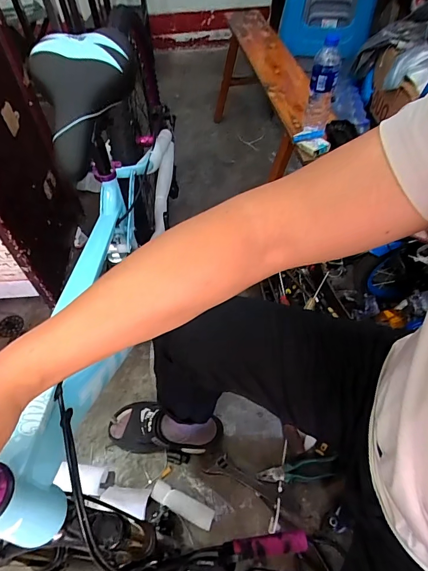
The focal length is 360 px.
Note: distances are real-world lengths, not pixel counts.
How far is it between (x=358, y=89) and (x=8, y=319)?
1651mm

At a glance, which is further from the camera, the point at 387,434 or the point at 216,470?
the point at 216,470

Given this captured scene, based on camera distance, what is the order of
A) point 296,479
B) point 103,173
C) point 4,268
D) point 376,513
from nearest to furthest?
point 376,513 → point 103,173 → point 296,479 → point 4,268

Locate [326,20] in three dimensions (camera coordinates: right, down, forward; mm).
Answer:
(501, -1175, 1615)

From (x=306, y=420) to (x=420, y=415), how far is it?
0.749ft

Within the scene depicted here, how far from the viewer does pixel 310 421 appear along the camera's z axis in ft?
1.769

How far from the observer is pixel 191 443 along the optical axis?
0.854 metres

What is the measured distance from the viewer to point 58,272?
113.9cm

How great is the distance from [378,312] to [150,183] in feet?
2.691

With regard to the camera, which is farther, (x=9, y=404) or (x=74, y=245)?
(x=74, y=245)

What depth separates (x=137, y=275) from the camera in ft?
0.970

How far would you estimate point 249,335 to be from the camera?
0.539 meters

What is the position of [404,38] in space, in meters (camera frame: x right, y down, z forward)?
(0.745, -0.968, 1.425)

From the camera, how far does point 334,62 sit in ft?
2.917

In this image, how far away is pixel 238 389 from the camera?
54.4cm

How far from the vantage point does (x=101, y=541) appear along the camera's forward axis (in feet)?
1.279

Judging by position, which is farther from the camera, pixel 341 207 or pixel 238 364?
pixel 238 364

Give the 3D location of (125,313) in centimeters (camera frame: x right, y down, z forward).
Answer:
(-7.1, 2.3, 29.3)

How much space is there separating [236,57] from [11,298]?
4.696 feet

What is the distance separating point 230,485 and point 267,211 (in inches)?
29.31

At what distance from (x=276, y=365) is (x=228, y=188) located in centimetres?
110.4

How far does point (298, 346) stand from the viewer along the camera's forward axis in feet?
1.758

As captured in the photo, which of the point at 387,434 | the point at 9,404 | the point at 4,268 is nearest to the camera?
the point at 9,404
